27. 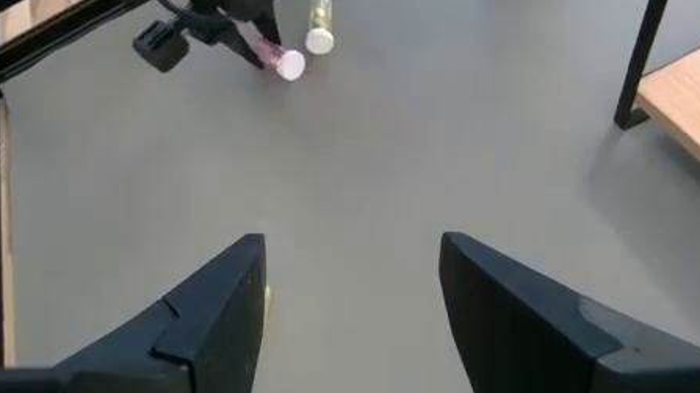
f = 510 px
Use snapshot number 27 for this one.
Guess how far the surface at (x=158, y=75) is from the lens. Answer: Around 21.3 in
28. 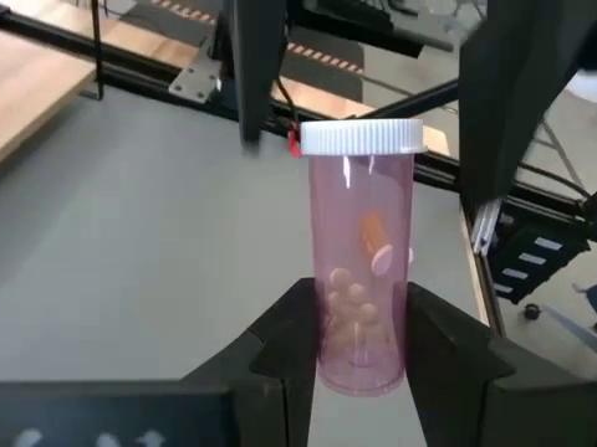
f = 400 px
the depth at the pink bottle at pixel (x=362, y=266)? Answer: Around 3.5 in
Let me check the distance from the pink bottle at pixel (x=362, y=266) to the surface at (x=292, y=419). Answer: Around 1.4 in
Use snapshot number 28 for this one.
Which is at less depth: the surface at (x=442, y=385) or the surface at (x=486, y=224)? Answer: The surface at (x=442, y=385)
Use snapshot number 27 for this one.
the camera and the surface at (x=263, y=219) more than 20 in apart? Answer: No
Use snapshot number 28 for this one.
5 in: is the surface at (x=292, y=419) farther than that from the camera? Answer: No
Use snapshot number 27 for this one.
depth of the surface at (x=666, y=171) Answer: Around 14.2 in
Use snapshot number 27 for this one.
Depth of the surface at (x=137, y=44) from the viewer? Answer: Around 15.2 in
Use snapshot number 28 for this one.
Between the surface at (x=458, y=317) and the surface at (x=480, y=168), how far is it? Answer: Around 1.5 in
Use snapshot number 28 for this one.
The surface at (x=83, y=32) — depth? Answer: Around 23.7 in
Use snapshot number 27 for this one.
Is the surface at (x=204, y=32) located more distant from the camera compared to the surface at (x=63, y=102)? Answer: No
